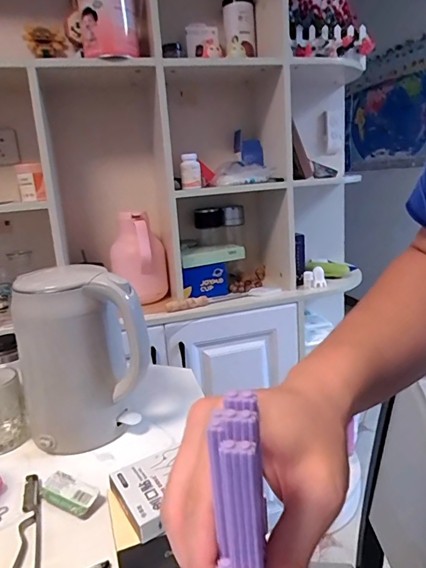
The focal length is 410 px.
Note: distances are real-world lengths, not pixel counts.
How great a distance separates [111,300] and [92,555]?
0.934 feet

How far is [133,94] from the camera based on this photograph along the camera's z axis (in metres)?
1.083

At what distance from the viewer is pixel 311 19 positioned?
3.553 ft

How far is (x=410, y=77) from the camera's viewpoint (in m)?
2.239

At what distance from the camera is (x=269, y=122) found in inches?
40.82

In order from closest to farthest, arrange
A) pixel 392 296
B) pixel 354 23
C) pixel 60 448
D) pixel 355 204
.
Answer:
pixel 392 296 → pixel 60 448 → pixel 354 23 → pixel 355 204

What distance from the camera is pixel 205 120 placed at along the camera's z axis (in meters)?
1.124

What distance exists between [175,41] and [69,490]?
0.995 m

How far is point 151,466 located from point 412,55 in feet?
8.515

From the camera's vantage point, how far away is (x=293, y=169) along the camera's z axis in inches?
40.93

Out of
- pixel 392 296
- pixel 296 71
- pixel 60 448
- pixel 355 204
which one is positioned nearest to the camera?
pixel 392 296

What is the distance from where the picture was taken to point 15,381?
609 millimetres

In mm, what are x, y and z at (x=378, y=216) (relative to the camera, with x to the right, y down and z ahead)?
(954, -387, 2329)

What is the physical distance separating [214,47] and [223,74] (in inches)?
3.17

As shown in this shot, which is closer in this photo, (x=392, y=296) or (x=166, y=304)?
(x=392, y=296)

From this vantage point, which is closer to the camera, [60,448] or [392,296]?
[392,296]

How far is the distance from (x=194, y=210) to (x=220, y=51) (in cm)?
41.9

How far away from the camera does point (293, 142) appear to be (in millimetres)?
1024

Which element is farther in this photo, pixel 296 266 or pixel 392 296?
pixel 296 266

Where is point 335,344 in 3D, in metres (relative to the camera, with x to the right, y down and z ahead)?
(0.088, 0.043, 0.293)

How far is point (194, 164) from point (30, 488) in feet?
2.513

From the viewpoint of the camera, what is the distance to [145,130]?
3.996 feet

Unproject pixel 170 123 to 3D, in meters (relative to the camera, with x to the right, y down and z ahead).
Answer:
(-0.108, -0.407, 1.021)
